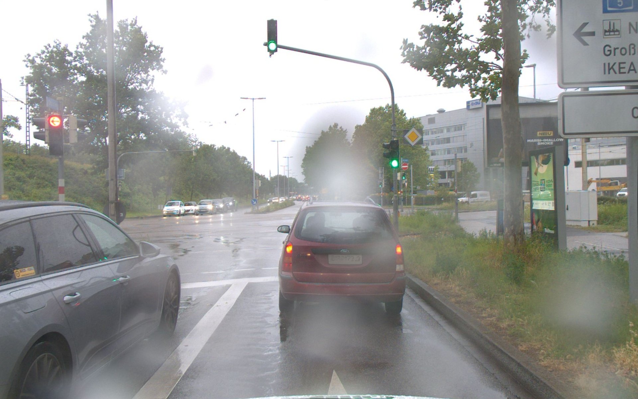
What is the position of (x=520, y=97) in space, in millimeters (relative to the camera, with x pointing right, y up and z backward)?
(2347, 1129, -6416)

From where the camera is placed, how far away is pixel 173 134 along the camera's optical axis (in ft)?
221

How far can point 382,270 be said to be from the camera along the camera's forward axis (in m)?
6.45

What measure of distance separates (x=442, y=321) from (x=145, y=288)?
3661mm

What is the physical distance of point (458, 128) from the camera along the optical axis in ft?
21.7

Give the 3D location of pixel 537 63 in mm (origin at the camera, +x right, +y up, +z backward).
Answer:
(2494, 1480, -6275)

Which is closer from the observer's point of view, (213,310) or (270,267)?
(270,267)

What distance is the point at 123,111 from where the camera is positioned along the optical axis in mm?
63217

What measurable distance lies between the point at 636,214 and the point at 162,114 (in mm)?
53623

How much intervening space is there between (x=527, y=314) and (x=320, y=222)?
8.72ft

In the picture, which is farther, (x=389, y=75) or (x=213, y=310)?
(x=389, y=75)

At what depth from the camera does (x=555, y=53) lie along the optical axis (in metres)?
6.27

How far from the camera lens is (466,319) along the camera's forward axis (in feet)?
21.2

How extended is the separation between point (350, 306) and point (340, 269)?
43cm

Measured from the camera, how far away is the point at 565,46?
6168mm

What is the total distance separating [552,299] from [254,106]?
45327mm

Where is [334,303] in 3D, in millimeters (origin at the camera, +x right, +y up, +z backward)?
(126, -1212, -6359)

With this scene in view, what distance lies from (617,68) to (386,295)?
363 cm

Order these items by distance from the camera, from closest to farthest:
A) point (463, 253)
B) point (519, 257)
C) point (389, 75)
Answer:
point (519, 257), point (463, 253), point (389, 75)

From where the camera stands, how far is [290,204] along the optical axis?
651 centimetres

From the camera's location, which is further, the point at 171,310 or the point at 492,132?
the point at 492,132

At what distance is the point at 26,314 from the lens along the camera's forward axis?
286 cm

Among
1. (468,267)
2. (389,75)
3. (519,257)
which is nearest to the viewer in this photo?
(519,257)
